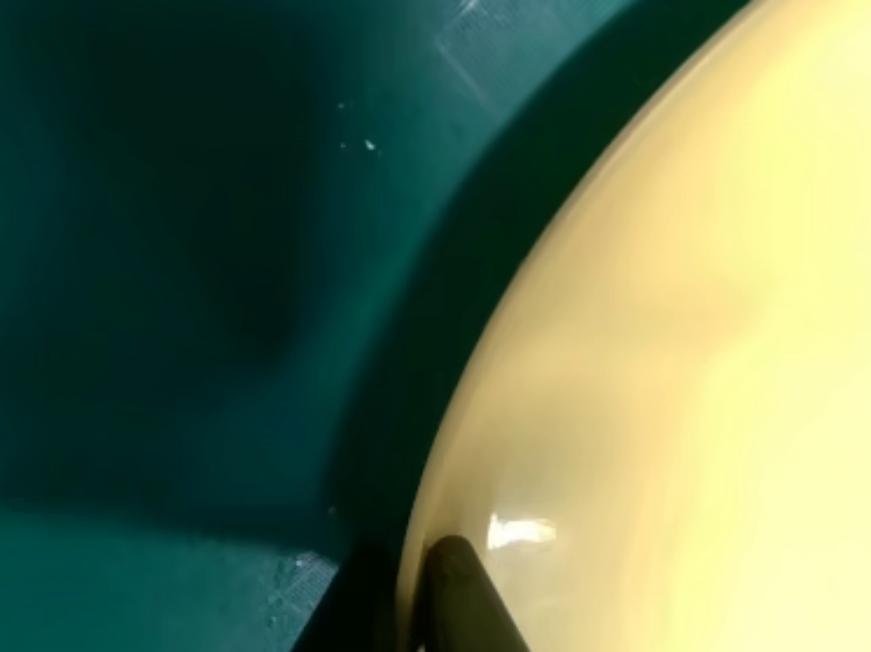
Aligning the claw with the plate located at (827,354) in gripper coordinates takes 54 millimetres to the right and 25 millimetres up.
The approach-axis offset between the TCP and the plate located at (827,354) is 13 millimetres.
